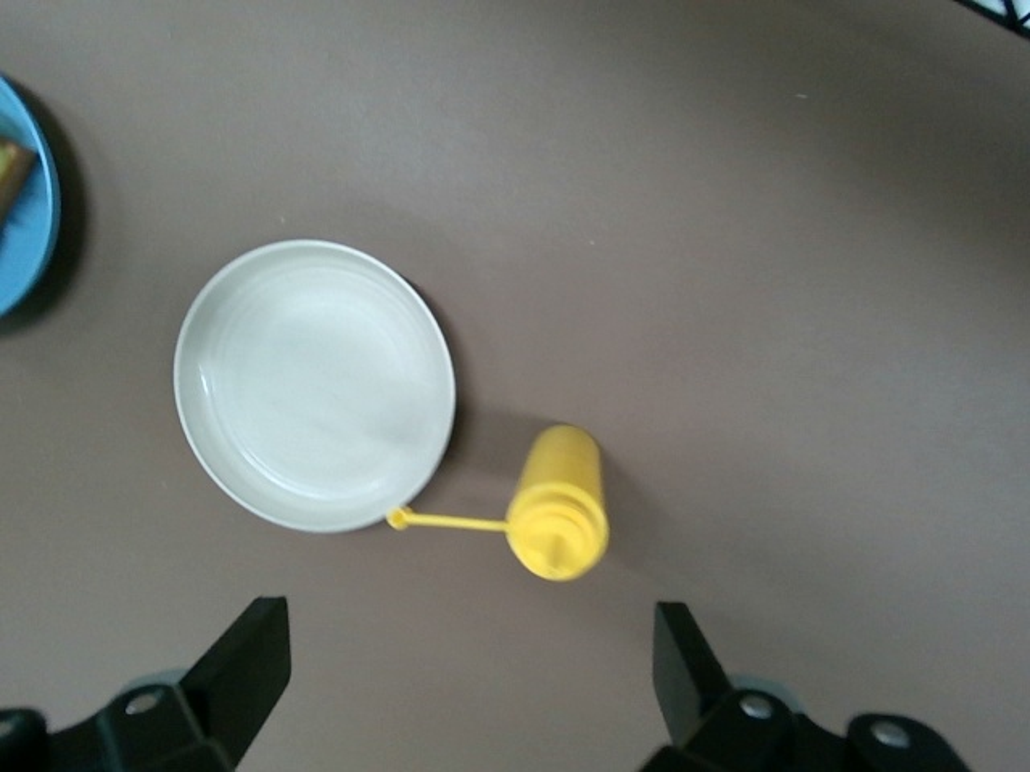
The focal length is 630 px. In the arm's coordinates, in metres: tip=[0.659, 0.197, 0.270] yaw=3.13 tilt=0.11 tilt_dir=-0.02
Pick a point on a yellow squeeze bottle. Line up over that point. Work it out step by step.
Yellow squeeze bottle: at (559, 499)
Where the gripper would land: (536, 449)
Error right in the picture ≈ 0.016 m
Error up in the picture ≈ -0.006 m
Picture right, in the arm's axes = (cos(yaw), sin(yaw)) = (cos(3.13), sin(3.13)) = (-1.000, 0.012)
Picture up, in the arm's axes = (-sin(yaw), cos(yaw)) = (-0.012, -1.000)
Move = error right × picture right + error up × picture up = 0.016 × (-1.000, 0.012) + (-0.006) × (-0.012, -1.000) = (-0.016, 0.006) m
Goal = tip + move = (0.659, 0.197) + (-0.016, 0.006) = (0.643, 0.203) m
Distance to move = √((-0.016)² + 0.006²) = 0.017 m
Lined up to begin with (within 0.02 m)? 0.017 < 0.02, so yes
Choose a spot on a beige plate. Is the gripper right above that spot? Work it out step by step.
Beige plate: at (314, 381)
Where the gripper would land: (536, 449)
Error right in the picture ≈ -0.160 m
Error up in the picture ≈ 0.035 m
Picture right, in the arm's axes = (cos(yaw), sin(yaw)) = (cos(3.13), sin(3.13)) = (-1.000, 0.012)
Picture up, in the arm's axes = (-sin(yaw), cos(yaw)) = (-0.012, -1.000)
Move = error right × picture right + error up × picture up = -0.160 × (-1.000, 0.012) + 0.035 × (-0.012, -1.000) = (0.160, -0.037) m
Goal = tip + move = (0.659, 0.197) + (0.160, -0.037) = (0.819, 0.160) m
Distance to move = √(0.160² + (-0.037)²) = 0.164 m
Lined up (within 0.02 m)? 0.164 ≥ 0.02, so no
